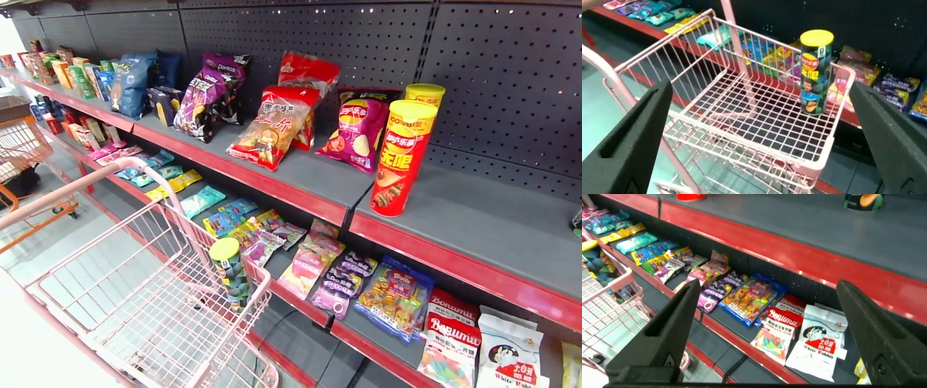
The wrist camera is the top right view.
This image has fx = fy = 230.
- Compare the depth of the yellow-lidded can at x=816, y=72 and the point at x=822, y=182; which is closer to the camera?
Options: the yellow-lidded can at x=816, y=72 | the point at x=822, y=182
- the yellow-lidded can at x=816, y=72
- How far is it from the yellow-lidded can at x=816, y=72 over to the point at x=809, y=8?
Options: 24.0 cm | 106.2 cm | 50.4 cm | 223.7 cm
- 50.4 cm
- What's the depth to the point at x=809, y=8?
Options: 92.7 cm | 184.6 cm | 46.5 cm | 23.3 cm
- 92.7 cm
- What's the range from the camera to the point at x=887, y=51?
Options: 86.3 cm | 218.3 cm | 54.3 cm | 137.3 cm
- 86.3 cm
- The point at x=588, y=114 vs the point at x=913, y=107: is the first one nearer the camera?
Options: Yes | No
- No
- Distance of the point at x=667, y=6 from the lens?
Options: 129.4 cm | 241.2 cm
- 129.4 cm
